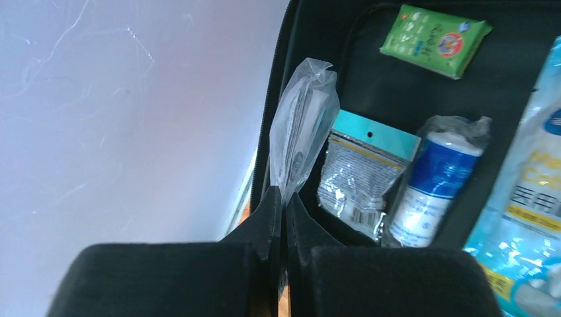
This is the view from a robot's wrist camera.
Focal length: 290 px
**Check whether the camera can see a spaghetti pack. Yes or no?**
no

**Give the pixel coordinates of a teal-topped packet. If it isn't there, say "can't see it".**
x=360, y=174

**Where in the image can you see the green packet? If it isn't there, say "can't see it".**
x=433, y=39

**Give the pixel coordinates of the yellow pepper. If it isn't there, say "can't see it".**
can't see it

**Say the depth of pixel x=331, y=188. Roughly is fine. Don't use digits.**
twenty-six centimetres

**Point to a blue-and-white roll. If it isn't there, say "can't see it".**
x=433, y=179

